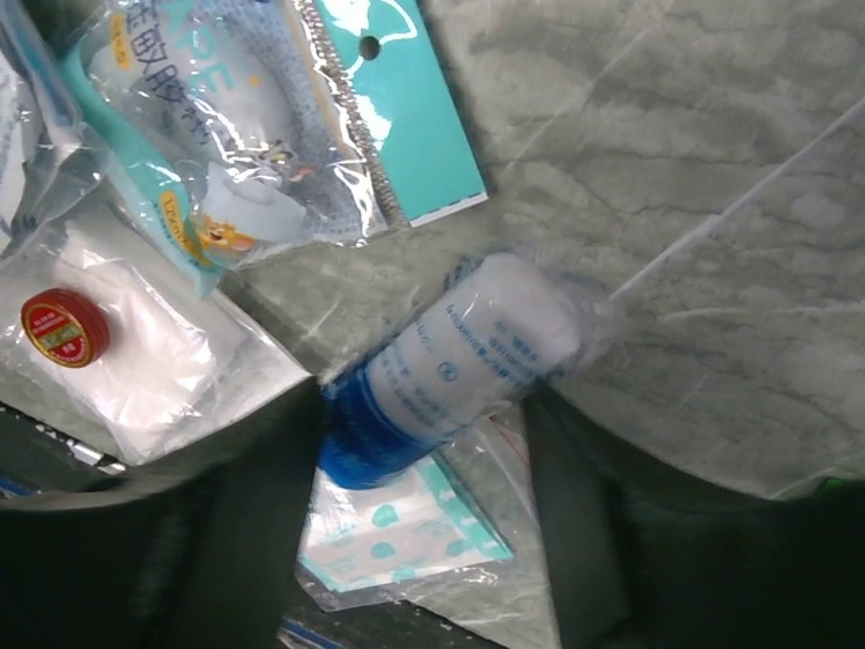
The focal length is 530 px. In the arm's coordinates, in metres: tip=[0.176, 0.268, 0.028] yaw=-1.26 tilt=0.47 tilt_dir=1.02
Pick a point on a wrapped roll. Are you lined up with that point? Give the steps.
Wrapped roll: pixel (453, 367)
Where the gripper would land: (423, 387)
Error right in the image: about 0.015 m
Error up in the image: about 0.025 m
Image right, in the arm's axes = (cos(yaw), sin(yaw)) = (cos(-1.26), sin(-1.26)) = (0.306, -0.952)
Image up, in the arm's axes = (-sin(yaw), cos(yaw)) = (0.952, 0.306)
Move = error right * image right + error up * image up = 0.015 * (0.306, -0.952) + 0.025 * (0.952, 0.306) = (0.028, -0.007) m
Goal = tip + move = (0.176, 0.268) + (0.028, -0.007) = (0.204, 0.261) m
Distance to move = sqrt(0.028^2 + (-0.007)^2) = 0.029 m
Lined up (within 0.02 m)? 0.029 >= 0.02, so no
